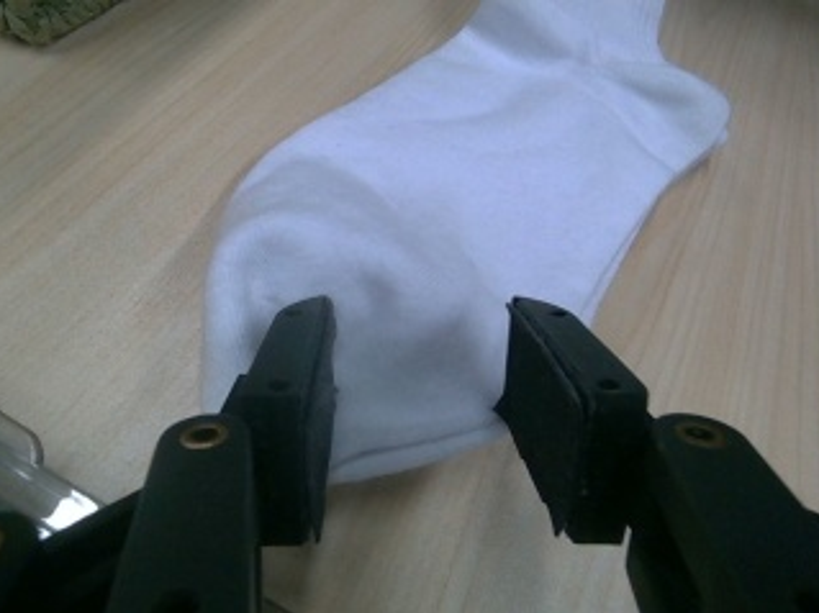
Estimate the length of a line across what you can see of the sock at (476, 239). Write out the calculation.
Real size ≈ 7.5 cm
Opposite edges: (319, 119), (563, 306)
Size in pixels = √((563 - 319)² + (306 - 119)²) = 307 px
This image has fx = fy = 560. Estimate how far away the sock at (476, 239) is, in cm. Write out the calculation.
Distance = focal length × real size / size in pixels = 560 × 7.5 / 307 = 13.7 cm
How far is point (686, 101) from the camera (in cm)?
19.0
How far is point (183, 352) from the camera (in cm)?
10.6
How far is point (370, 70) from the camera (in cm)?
16.6
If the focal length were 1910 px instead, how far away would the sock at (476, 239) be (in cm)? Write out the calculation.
Distance = focal length × real size / size in pixels = 1910 × 7.5 / 307 = 46.7 cm
